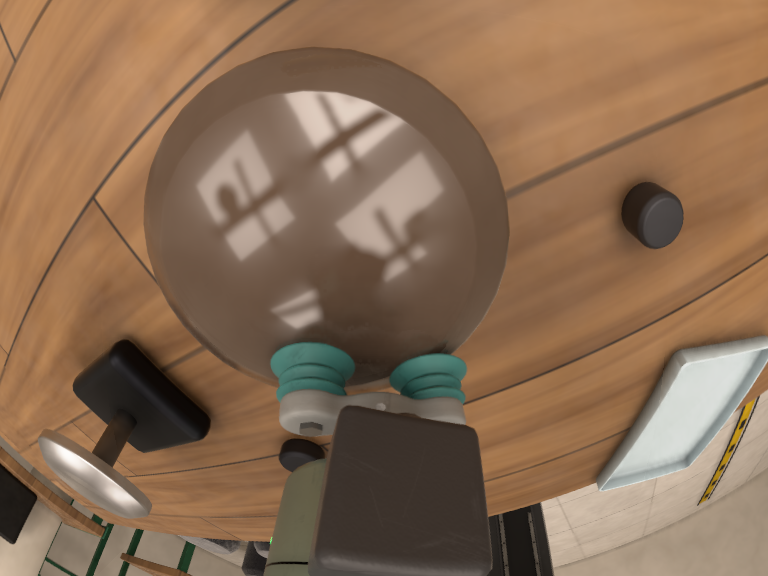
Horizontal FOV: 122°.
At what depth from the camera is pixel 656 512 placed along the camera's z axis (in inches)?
96.61

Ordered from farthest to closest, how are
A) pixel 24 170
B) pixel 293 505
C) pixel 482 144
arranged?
pixel 24 170
pixel 482 144
pixel 293 505

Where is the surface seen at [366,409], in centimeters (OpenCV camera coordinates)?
(-0.4, 2.5, 7.3)

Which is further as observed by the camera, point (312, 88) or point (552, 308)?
point (552, 308)

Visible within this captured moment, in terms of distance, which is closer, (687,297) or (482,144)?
(482,144)

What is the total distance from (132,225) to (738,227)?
15.41 inches

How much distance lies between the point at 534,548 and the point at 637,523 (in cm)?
352.7

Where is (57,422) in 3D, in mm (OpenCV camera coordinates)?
(-496, 204, 361)

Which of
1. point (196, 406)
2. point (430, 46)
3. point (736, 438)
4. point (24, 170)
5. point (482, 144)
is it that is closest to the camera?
point (482, 144)

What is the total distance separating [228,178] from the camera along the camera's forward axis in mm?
99

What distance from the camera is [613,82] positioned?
0.417 ft

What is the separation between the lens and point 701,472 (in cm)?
202.5

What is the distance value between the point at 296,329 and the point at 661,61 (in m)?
0.210

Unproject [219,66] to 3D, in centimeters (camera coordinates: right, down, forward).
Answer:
(-7.7, -10.4, 13.6)

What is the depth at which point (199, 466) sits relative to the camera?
34.2 centimetres

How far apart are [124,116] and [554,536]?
149.44 inches

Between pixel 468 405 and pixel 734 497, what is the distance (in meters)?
5.529

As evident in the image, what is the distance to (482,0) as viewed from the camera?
4.55 inches

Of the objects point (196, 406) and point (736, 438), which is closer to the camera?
point (196, 406)

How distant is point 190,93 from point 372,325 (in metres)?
0.143

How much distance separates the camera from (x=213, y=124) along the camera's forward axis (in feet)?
0.312

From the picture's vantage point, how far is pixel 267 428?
0.280 metres

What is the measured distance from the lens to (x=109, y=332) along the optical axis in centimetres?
23.6
